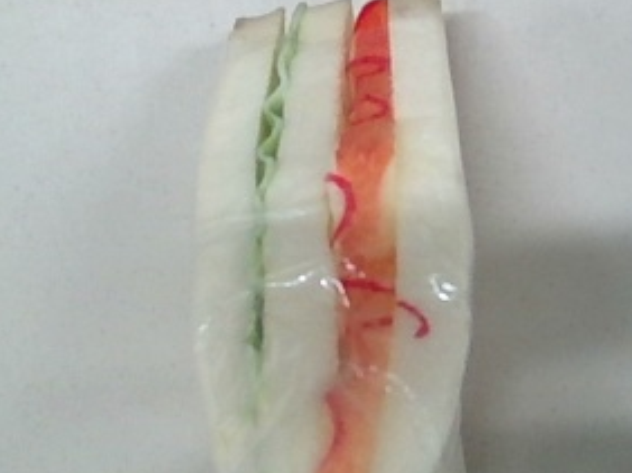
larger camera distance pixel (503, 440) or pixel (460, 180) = pixel (503, 440)
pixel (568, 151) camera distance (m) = 0.22
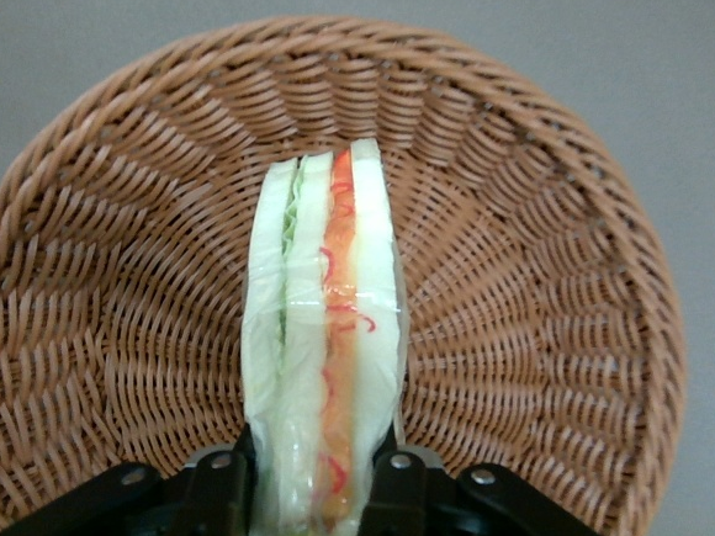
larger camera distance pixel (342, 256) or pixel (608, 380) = pixel (608, 380)
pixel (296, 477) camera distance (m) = 0.12
